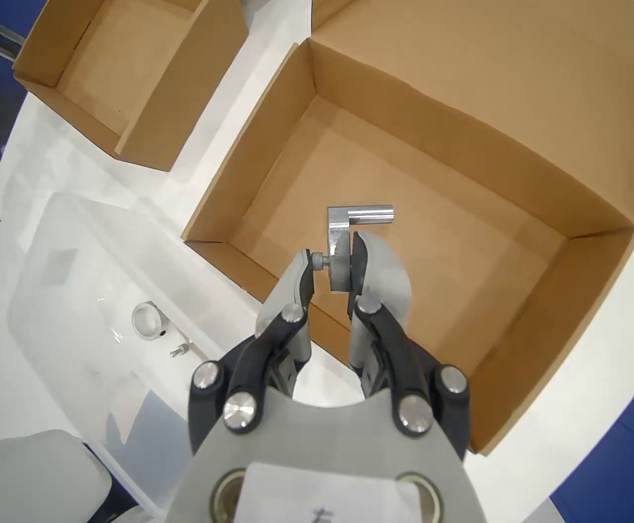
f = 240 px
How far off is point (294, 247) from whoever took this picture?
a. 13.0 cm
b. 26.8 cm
b
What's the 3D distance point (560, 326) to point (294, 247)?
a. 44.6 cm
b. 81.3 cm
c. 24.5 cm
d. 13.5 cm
c
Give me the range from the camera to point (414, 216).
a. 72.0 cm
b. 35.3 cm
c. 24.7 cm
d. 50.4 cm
c
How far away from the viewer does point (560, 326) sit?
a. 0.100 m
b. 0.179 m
b
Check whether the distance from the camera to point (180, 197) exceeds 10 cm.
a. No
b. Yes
b
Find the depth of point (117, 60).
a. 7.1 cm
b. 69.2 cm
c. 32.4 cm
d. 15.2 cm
c
